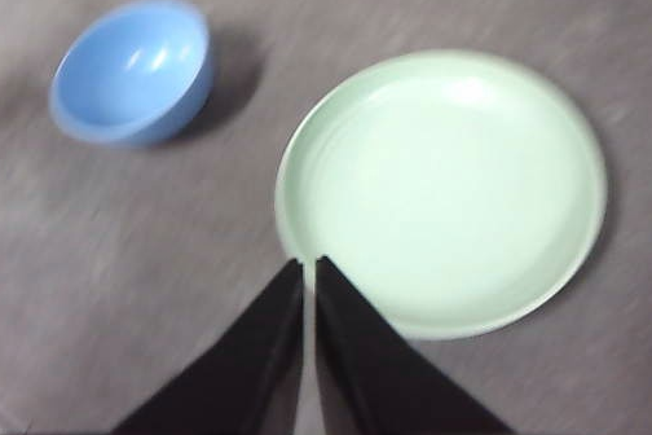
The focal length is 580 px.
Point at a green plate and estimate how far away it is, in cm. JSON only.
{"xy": [444, 174], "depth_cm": 39.4}
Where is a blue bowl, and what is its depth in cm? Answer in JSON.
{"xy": [133, 79], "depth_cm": 51.7}
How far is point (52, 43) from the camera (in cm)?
59.1
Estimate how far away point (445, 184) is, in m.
0.390
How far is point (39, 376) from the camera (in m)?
0.403
